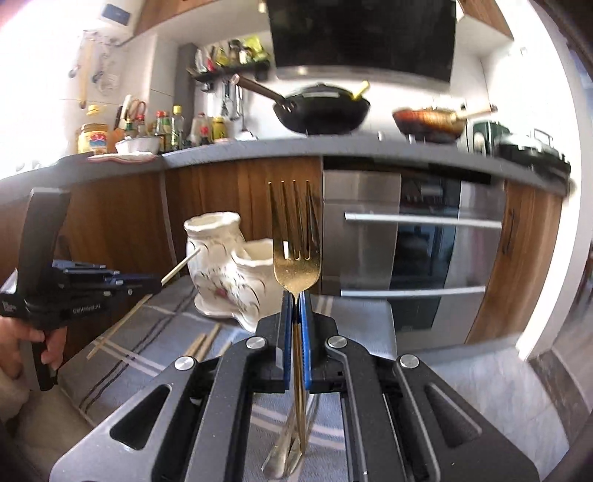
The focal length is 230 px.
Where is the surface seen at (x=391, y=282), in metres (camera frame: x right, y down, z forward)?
(0.282, 0.114, 0.610)

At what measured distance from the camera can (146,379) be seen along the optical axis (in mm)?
201

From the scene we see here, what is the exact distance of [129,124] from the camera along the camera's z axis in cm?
70.3

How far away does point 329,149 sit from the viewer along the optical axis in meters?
0.492

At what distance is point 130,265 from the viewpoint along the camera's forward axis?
0.484m

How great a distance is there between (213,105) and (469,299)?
1452 mm

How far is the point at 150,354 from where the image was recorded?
0.244 metres

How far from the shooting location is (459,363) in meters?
0.676

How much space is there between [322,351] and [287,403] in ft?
0.566

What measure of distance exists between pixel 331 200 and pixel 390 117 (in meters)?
0.745

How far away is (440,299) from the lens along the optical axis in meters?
0.601

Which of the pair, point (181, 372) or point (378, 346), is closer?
point (181, 372)

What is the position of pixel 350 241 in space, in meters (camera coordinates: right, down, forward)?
(0.149, -0.003, 0.587)

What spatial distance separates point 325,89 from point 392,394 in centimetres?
76.0

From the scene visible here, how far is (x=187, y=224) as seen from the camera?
0.301 m

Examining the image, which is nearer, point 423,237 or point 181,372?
point 181,372

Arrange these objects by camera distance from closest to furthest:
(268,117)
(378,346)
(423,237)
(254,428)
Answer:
(254,428) < (378,346) < (423,237) < (268,117)

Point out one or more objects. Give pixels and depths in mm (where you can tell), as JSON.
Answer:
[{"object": "twin-cup ceramic holder", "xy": [230, 274], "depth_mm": 280}, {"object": "gold fork", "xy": [295, 237]}]
